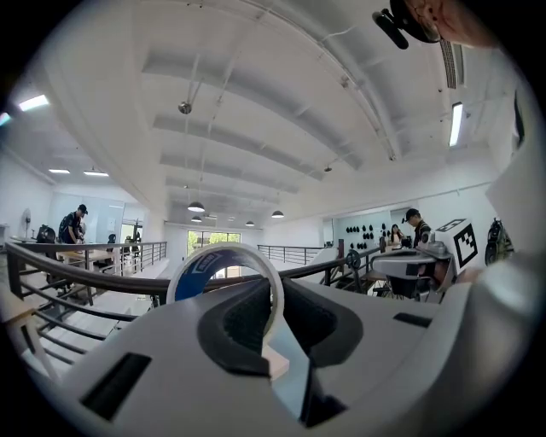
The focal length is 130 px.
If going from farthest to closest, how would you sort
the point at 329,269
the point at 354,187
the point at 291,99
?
the point at 354,187, the point at 291,99, the point at 329,269

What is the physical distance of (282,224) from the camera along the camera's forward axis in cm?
651.8

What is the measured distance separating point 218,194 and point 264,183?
210.1 centimetres

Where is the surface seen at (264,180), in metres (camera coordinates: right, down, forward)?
(-0.366, -1.525, 5.099)

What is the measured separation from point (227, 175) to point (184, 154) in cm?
157.9

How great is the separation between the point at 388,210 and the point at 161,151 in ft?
27.96

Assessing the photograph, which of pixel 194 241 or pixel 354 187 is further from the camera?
pixel 194 241

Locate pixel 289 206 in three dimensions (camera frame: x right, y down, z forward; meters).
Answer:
(0.767, -0.582, 6.226)

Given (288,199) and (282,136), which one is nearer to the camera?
(282,136)

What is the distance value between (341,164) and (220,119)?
12.519 feet

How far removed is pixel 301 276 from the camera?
3.374 feet

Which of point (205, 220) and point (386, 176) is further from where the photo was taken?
point (205, 220)

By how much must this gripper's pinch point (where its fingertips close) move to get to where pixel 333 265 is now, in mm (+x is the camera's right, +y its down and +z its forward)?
(635, 458, 1174)

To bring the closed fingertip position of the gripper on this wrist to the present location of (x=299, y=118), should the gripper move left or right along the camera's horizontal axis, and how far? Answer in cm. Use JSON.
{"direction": "right", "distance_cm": 50.8}

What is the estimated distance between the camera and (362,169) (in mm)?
3707

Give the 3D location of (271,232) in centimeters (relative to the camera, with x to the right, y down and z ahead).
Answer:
(-12.0, 79.8, 698.5)

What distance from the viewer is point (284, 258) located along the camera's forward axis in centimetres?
604.2

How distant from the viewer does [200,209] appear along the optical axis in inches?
142.70

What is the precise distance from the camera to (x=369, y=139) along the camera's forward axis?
8.421 feet

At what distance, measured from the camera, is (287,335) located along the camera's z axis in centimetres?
52.1

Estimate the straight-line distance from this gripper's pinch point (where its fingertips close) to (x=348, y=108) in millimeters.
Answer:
3204

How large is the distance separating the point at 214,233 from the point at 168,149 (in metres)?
4.50

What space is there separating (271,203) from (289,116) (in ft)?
15.71

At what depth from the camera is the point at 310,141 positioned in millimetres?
3071

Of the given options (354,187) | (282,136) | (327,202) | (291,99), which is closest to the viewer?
(291,99)

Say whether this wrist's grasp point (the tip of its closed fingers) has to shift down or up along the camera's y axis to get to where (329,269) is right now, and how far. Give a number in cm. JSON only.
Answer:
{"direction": "down", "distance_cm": 49.3}

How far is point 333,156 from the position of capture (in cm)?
361.3
